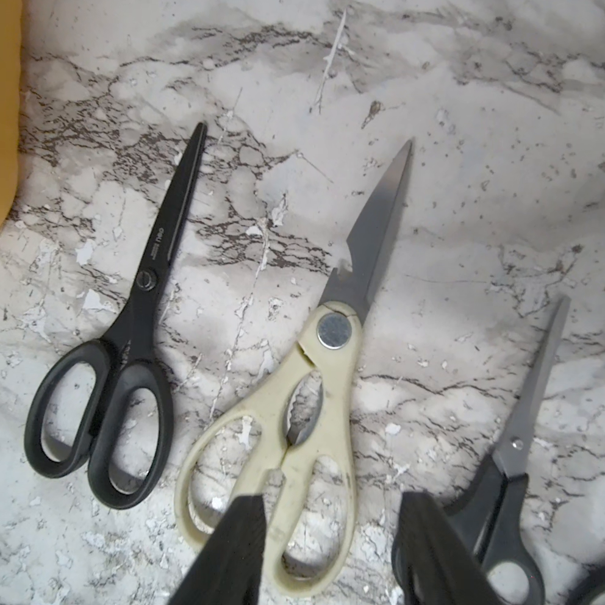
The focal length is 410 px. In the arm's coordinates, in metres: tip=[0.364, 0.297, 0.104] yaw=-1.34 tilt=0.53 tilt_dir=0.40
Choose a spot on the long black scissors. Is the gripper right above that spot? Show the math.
Long black scissors: at (486, 511)
Spot straight below the gripper: (341, 426)
Offset right in the image: about 0.061 m
Offset up in the image: about -0.032 m
Image right, in the arm's axes = (cos(yaw), sin(yaw)) = (cos(-1.34), sin(-1.34)) = (0.229, -0.973)
Image up, in the arm's axes = (-sin(yaw), cos(yaw)) = (0.973, 0.229)
Move = offset right * image right + offset up * image up = 0.061 * (0.229, -0.973) + (-0.032) * (0.973, 0.229) = (-0.017, -0.067) m
Target = tip + move = (0.364, 0.297) + (-0.017, -0.067) = (0.347, 0.230) m
Distance to move = sqrt((-0.017)^2 + (-0.067)^2) = 0.069 m
Lined up (within 0.02 m)? 0.069 >= 0.02, so no
